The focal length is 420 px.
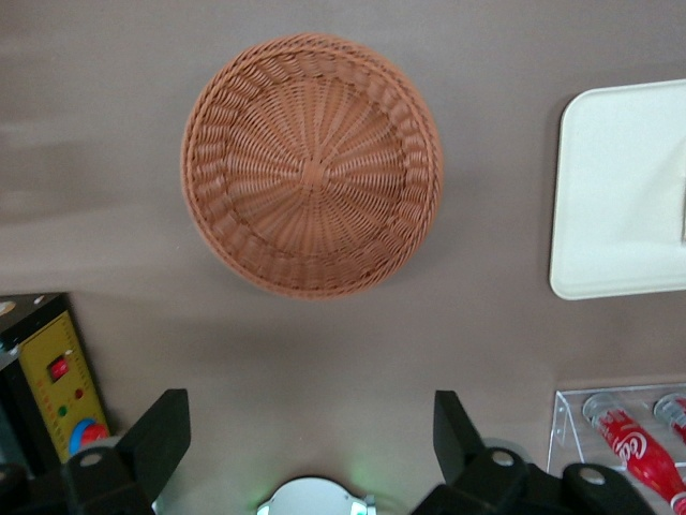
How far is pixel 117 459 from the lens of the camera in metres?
0.106

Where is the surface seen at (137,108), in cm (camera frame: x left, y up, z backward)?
(24.7, 18.3, -49.1)

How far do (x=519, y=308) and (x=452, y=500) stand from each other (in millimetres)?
543

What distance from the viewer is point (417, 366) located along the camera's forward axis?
0.615 meters

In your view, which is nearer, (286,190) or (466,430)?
(466,430)

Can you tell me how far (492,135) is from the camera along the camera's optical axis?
1.633 feet

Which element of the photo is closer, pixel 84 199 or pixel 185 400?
pixel 185 400

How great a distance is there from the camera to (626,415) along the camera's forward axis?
1.916 ft

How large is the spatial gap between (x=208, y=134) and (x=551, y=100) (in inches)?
15.62

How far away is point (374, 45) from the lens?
46.4cm

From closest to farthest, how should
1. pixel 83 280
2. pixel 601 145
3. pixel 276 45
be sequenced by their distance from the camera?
pixel 276 45 → pixel 601 145 → pixel 83 280

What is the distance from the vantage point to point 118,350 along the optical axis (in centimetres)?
61.1

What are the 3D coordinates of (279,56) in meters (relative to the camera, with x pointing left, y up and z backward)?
(0.068, 0.210, -0.421)

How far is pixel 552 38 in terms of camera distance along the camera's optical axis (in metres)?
0.461

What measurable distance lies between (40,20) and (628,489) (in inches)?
24.81

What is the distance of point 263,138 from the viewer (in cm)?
49.1

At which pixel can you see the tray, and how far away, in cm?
(616, 204), 52.5 cm

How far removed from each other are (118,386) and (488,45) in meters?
0.690
